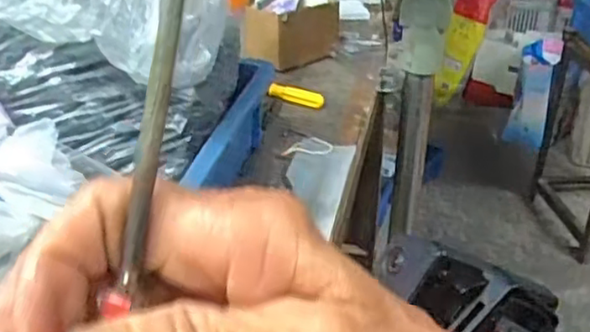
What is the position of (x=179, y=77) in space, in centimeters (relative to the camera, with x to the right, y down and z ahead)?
(-8.2, -6.2, 47.8)

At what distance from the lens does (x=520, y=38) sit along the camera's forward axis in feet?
7.84

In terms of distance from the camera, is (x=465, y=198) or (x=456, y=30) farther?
(x=456, y=30)

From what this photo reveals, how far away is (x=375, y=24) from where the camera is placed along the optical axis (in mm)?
1041

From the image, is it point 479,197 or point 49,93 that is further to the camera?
point 479,197

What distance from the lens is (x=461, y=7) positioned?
2.31 meters

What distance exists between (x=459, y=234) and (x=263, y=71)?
3.952 ft

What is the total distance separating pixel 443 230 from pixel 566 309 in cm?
36.7

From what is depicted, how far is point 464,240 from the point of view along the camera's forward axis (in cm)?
171.4

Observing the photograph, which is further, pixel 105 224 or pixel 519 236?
pixel 519 236

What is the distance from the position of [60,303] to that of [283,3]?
0.78 metres

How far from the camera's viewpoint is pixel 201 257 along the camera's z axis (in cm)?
15.3

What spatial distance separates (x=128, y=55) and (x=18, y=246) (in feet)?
0.47

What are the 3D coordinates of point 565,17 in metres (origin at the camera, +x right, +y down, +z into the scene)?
(0.965, -0.530, 2.384)

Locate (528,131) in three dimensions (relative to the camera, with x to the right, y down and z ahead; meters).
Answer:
(0.734, -0.108, 2.093)

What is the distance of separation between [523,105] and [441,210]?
1.681ft

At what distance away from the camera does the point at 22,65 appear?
0.47m

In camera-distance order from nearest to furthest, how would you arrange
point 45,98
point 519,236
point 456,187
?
point 45,98 → point 519,236 → point 456,187

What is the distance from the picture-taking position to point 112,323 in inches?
5.59

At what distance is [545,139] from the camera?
2.10m

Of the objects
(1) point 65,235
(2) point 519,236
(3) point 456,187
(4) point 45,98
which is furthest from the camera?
(3) point 456,187

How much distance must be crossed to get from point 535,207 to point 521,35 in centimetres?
87.1

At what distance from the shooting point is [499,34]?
2415 millimetres
